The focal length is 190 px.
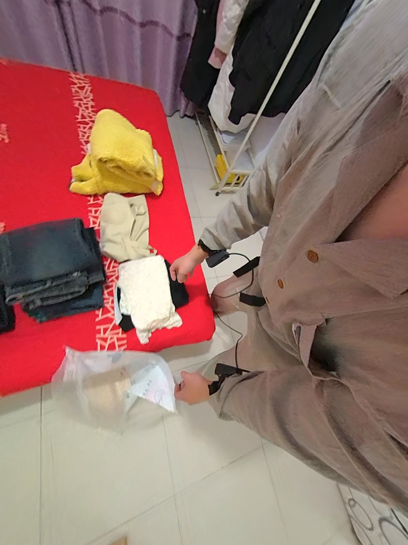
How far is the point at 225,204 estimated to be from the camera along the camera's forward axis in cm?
202.5

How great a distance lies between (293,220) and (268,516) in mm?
1956

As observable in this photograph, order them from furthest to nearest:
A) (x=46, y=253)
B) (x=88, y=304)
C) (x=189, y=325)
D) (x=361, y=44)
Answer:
(x=189, y=325) → (x=88, y=304) → (x=46, y=253) → (x=361, y=44)

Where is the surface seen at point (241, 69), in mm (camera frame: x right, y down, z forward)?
(251, -1347, 1232)

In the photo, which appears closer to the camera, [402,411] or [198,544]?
[402,411]

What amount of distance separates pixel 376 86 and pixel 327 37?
5.609ft

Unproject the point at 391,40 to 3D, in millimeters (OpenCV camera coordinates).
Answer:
(164, -202, 162)

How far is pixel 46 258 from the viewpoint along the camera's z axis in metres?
0.64

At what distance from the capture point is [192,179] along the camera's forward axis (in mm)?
1991

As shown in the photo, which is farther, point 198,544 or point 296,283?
point 198,544

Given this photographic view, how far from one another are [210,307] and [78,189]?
0.89 metres

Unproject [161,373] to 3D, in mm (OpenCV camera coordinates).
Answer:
(-208, 490, 903)

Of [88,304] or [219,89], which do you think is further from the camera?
[219,89]

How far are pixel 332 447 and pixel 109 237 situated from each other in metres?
0.96

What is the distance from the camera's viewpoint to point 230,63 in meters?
1.58

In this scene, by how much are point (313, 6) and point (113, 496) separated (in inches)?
109.87

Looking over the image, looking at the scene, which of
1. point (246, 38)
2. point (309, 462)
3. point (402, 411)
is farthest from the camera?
point (246, 38)

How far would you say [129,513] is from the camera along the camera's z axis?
0.99m

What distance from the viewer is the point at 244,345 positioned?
2.302 feet

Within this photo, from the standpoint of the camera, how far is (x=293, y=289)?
10.47 inches

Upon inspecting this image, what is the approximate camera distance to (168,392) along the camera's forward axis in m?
0.77

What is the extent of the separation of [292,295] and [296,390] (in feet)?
0.51

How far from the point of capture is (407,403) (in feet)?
0.45
